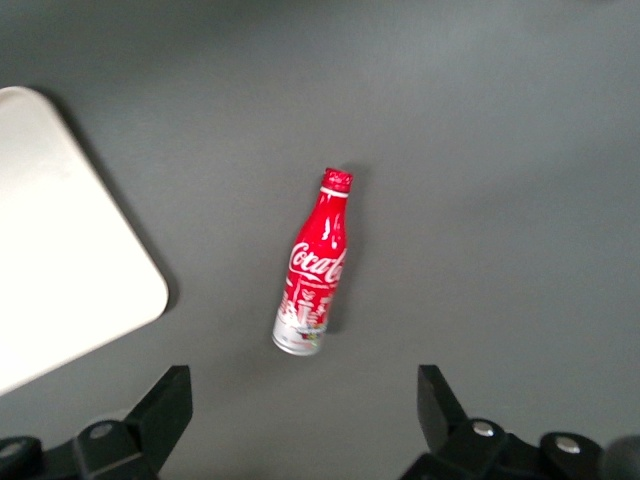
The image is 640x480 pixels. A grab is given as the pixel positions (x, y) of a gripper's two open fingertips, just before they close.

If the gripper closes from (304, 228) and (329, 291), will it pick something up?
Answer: No

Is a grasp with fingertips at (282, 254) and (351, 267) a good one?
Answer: Yes

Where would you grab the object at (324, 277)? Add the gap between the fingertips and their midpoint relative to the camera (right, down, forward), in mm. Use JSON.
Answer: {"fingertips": [[281, 253], [351, 270]], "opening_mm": 72, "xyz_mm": [-8, 21, 382]}

